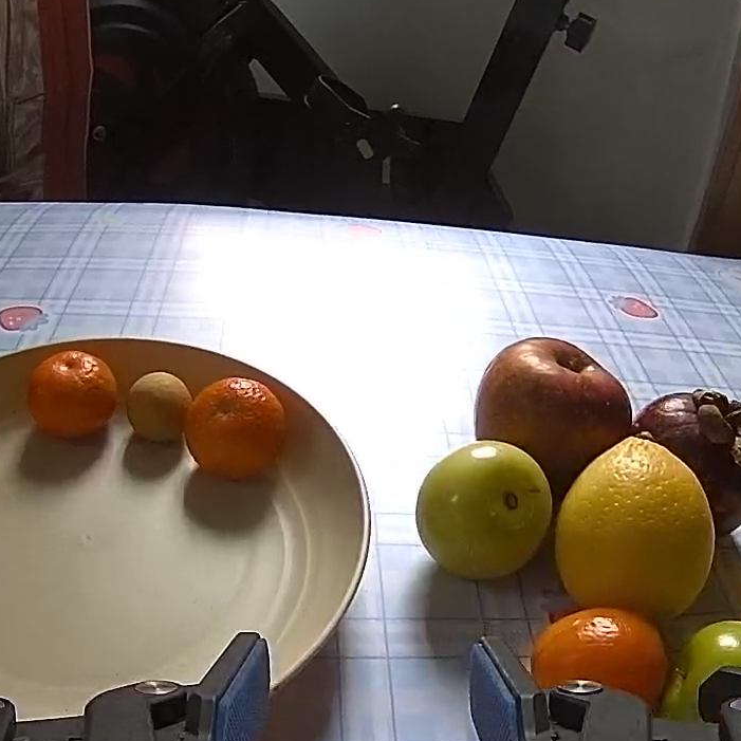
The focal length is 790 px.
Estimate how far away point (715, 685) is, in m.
0.199
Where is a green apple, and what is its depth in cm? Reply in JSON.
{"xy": [485, 508], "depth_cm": 25.6}
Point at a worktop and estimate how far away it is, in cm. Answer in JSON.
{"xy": [594, 278], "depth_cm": 47.9}
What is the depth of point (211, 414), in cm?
28.3
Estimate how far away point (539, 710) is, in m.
0.107
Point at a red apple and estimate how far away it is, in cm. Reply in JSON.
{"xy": [552, 400], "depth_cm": 28.0}
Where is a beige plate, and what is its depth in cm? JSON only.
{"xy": [44, 595], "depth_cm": 24.7}
